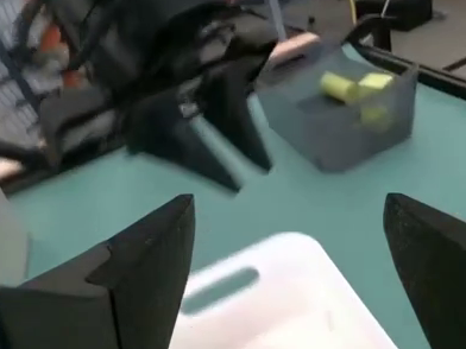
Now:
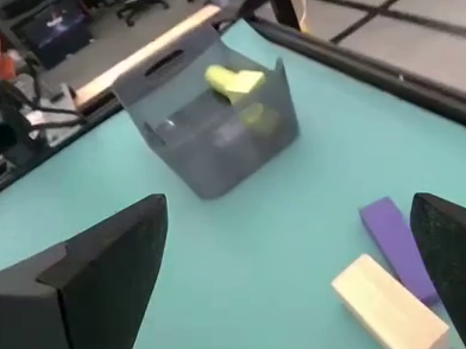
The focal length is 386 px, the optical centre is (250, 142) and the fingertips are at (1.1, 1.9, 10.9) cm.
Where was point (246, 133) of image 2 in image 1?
[361, 128]
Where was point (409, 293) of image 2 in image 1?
out of view
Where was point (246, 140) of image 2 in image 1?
[361, 134]
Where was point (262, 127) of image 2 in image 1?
[380, 124]
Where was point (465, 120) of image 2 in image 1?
out of view
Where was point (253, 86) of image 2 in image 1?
[385, 84]
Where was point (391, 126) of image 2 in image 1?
out of view
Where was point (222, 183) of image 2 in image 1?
[340, 163]
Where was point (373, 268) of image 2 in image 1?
out of view
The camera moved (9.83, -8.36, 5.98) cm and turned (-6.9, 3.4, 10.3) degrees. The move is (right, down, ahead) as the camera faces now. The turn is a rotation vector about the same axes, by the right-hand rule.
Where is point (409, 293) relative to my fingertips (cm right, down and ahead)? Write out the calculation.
Same point in image 1: out of view, so can't triangulate
Depth by eye ~ 21.1 cm
Right of the camera ~ 8.8 cm
Down from the camera ~ 8.4 cm
From the fingertips = (right, down, depth) - fingertips = (8.8, 8.4, 21.1) - (1.1, 1.9, 10.9) = (7.7, 6.5, 10.2) cm
Between the fingers? no
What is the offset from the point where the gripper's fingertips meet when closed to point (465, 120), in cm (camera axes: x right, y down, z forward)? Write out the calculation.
Same point in image 1: out of view, so can't triangulate
Depth by eye ~ 30.4 cm
Right of the camera ~ 17.1 cm
Down from the camera ~ -1.7 cm
From the fingertips = (right, down, depth) - fingertips = (17.1, -1.7, 30.4) - (1.1, 1.9, 10.9) = (16.0, -3.6, 19.5) cm
Between the fingers? no
